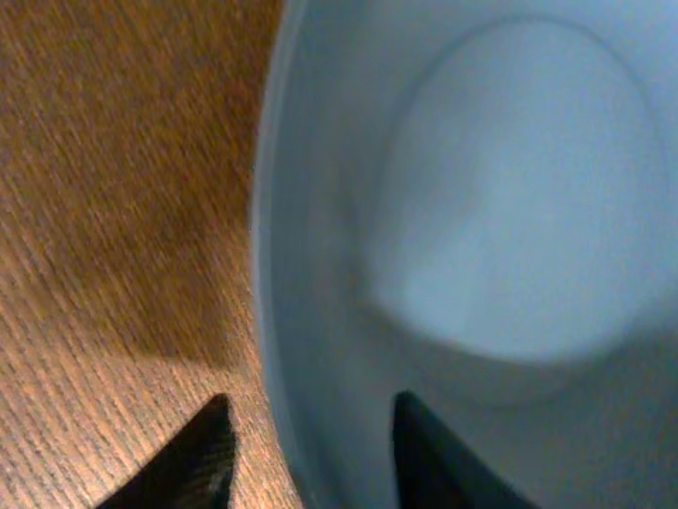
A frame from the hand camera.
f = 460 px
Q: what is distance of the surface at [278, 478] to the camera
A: 11.9 centimetres
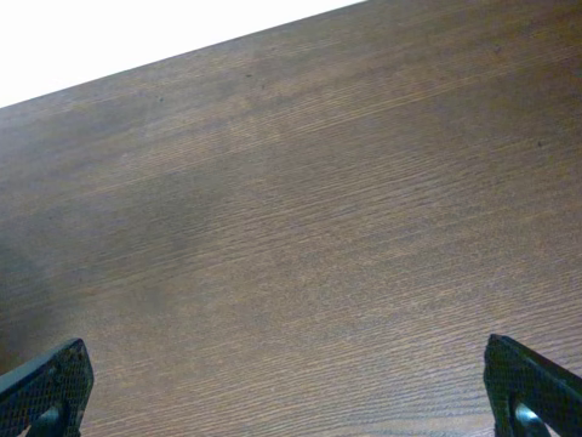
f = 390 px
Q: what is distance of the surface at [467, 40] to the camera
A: 40.6 centimetres
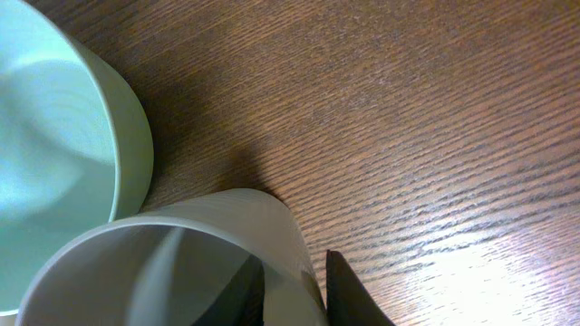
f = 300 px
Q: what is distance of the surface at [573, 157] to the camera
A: 13.2 centimetres
